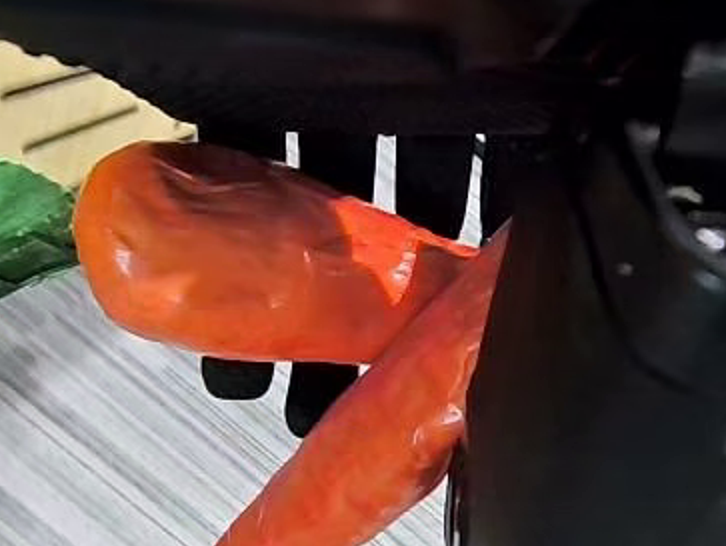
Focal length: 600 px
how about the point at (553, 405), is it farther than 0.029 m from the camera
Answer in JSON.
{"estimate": true}
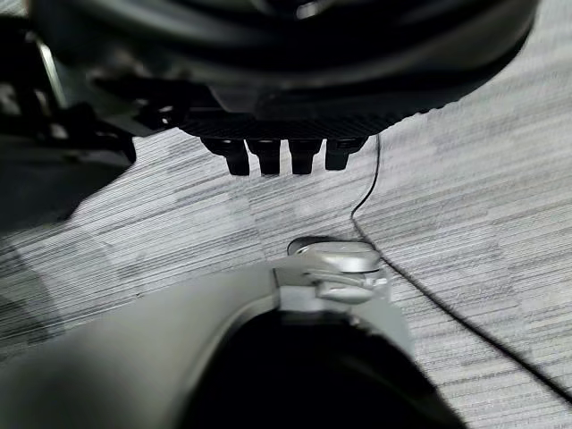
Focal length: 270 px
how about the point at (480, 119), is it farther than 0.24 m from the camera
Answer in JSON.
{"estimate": true}
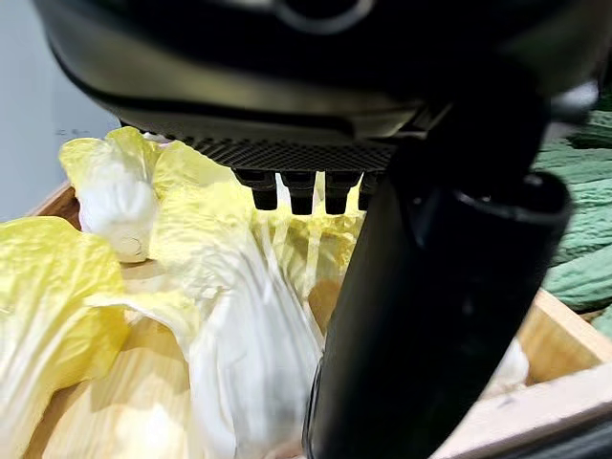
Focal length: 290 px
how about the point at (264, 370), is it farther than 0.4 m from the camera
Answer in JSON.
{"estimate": false}
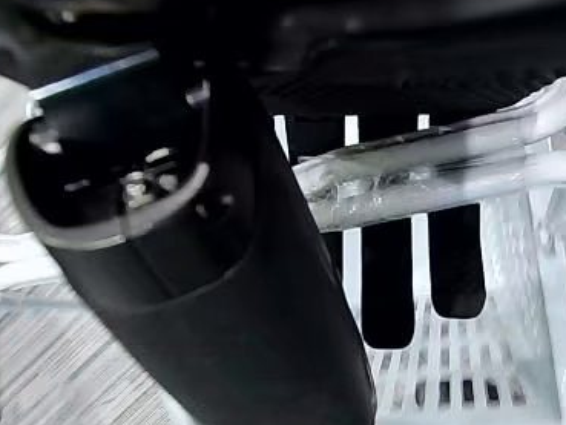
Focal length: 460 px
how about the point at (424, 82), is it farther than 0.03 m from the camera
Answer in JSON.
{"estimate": true}
